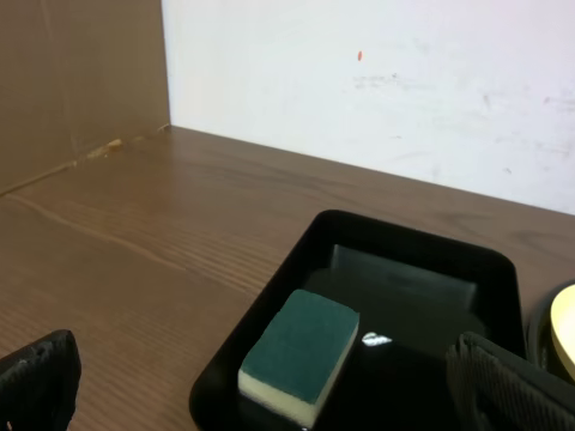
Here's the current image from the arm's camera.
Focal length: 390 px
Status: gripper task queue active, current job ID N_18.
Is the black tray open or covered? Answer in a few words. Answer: Open, with no lid on
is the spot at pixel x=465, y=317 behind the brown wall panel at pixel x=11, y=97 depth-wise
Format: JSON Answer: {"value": false}
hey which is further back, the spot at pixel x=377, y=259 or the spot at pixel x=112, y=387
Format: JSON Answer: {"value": "spot at pixel x=377, y=259"}
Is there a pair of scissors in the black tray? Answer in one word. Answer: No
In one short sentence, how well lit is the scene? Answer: The scene is well lit, with a bright white wall at the back.
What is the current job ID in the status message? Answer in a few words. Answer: N_18
